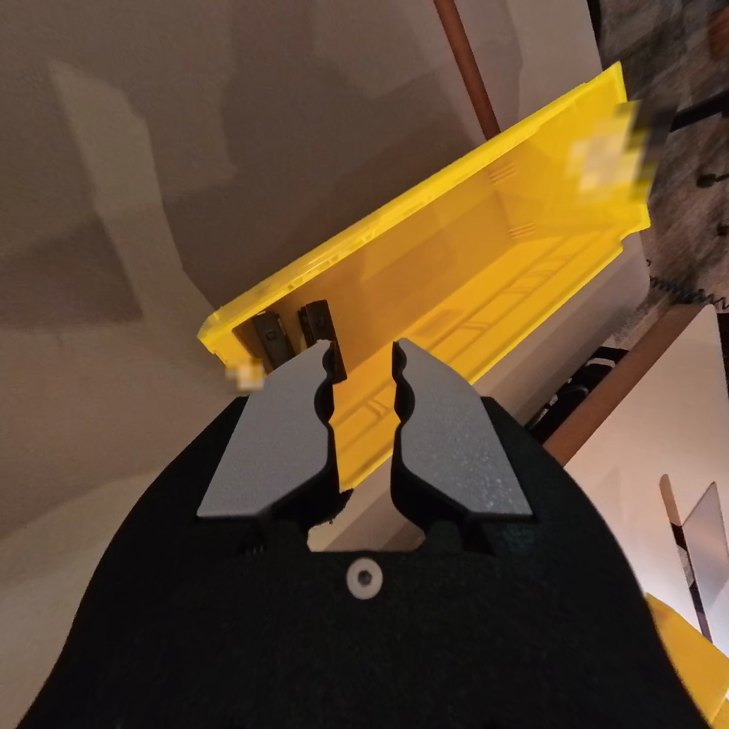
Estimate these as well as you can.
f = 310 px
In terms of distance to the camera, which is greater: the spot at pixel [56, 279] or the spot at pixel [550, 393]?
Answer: the spot at pixel [550, 393]
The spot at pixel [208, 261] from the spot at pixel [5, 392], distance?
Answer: 13.6 centimeters
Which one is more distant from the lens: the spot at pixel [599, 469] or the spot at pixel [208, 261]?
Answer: the spot at pixel [599, 469]
